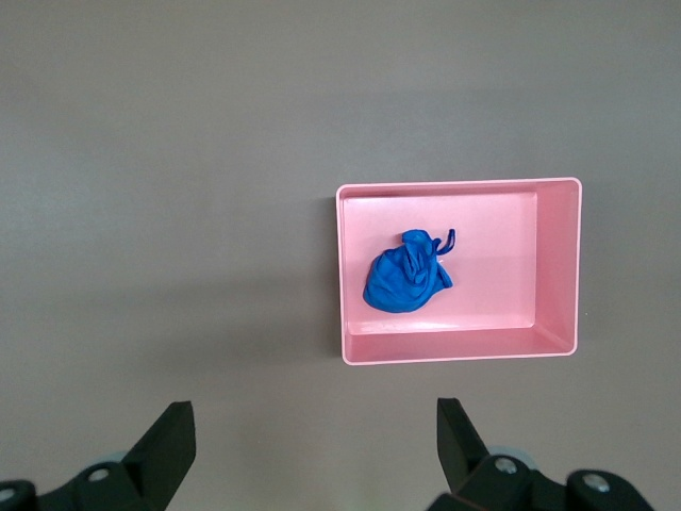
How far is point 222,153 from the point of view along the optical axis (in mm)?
616

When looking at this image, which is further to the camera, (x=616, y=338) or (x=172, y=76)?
(x=616, y=338)

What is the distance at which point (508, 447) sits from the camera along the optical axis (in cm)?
67.6

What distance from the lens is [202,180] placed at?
620 mm

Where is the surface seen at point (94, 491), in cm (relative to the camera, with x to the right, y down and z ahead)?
(-6.0, 5.6, 9.8)

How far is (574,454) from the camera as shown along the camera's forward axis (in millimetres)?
681

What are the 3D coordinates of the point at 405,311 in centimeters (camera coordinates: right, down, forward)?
(9.5, 8.2, 62.4)

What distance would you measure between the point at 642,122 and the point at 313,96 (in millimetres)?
497

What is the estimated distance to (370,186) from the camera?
0.54 meters

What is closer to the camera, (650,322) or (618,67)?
(618,67)

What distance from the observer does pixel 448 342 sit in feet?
2.02

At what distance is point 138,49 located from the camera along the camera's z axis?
0.59 meters

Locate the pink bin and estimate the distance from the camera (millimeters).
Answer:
(457,353), 577 millimeters

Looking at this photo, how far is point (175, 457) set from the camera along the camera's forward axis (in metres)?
0.13

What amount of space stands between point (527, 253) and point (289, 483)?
538 mm

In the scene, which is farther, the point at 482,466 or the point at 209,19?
the point at 209,19

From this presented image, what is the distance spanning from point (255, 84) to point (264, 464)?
0.60 m

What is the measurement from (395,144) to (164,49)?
36.5 centimetres
